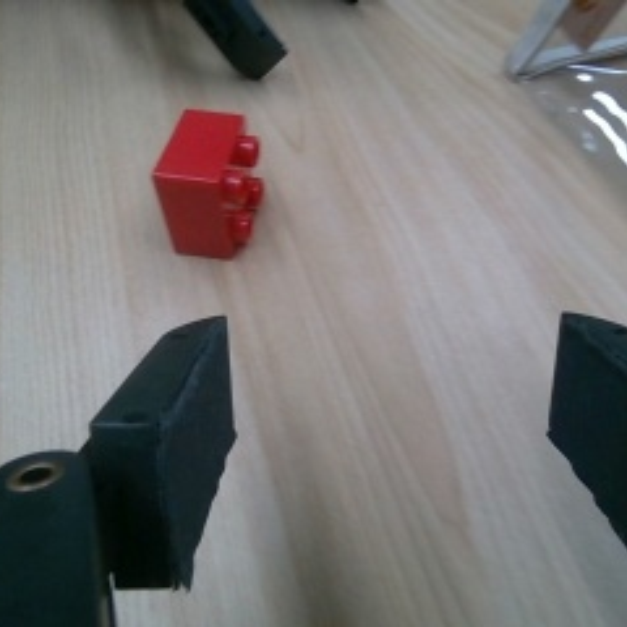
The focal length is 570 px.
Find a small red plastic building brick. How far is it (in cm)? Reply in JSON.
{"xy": [207, 189], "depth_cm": 15.6}
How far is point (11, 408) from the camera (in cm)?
14.8
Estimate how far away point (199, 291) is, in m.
0.172
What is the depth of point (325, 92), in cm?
23.4
